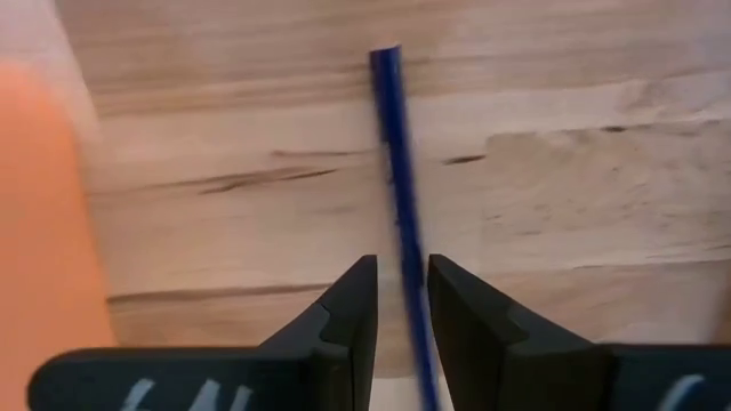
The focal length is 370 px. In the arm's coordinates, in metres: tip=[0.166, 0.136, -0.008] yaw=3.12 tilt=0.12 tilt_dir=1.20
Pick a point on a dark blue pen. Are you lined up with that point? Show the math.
Dark blue pen: at (393, 160)
Spot straight below the gripper: (408, 261)
Gap right in the picture ≈ -0.006 m
Gap up in the picture ≈ 0.031 m
Picture right, in the arm's axes = (cos(yaw), sin(yaw)) = (cos(3.12), sin(3.12)) = (-1.000, 0.022)
Picture up, in the arm's axes = (-sin(yaw), cos(yaw)) = (-0.022, -1.000)
Move = gap right * picture right + gap up * picture up = -0.006 * (-1.000, 0.022) + 0.031 * (-0.022, -1.000) = (0.005, -0.031) m
Target = tip + move = (0.166, 0.136) + (0.005, -0.031) = (0.171, 0.105) m
Length of the move = sqrt(0.005^2 + (-0.031)^2) = 0.031 m
Lined up (within 0.02 m)? 0.031 >= 0.02, so no
